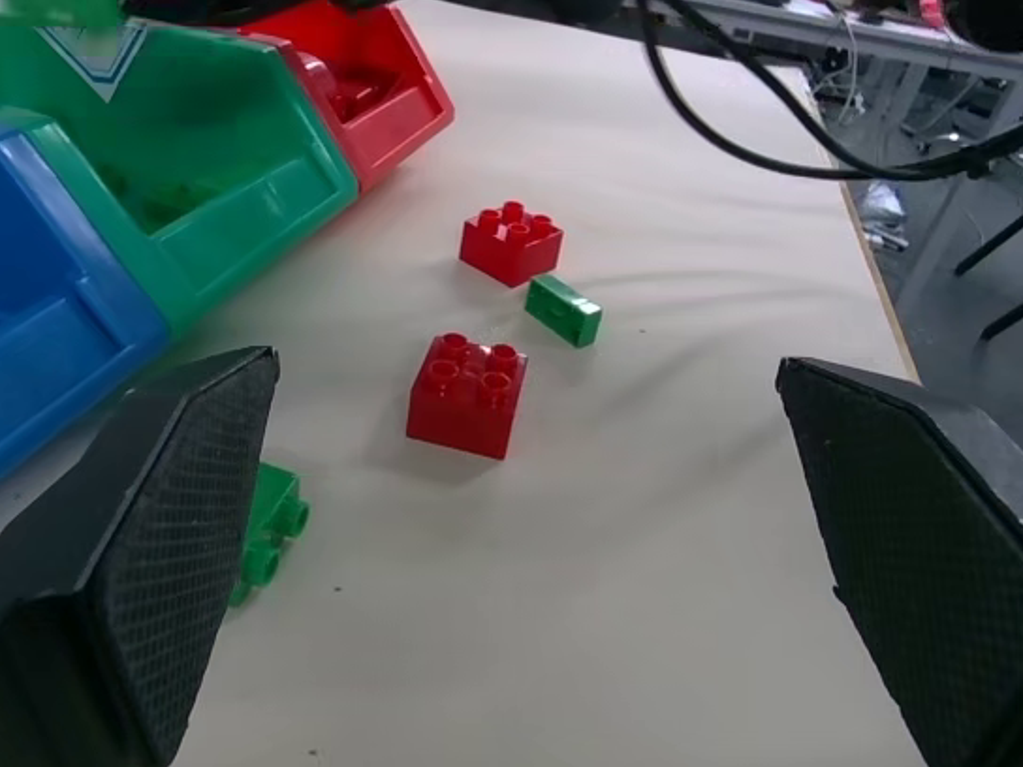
Q: Any idea how wide the red block @ (467,388) is?
(1) 7 cm (2) 3 cm
A: 2
Q: Which is closer to the camera if you compare the small green block @ (563,309) and the red block @ (467,388)?
(1) the red block (2) the small green block
A: 1
Q: Using depth, how far is the small green block @ (563,309) from the red block @ (467,388)?
(1) 16 cm (2) 7 cm (3) 34 cm
A: 2
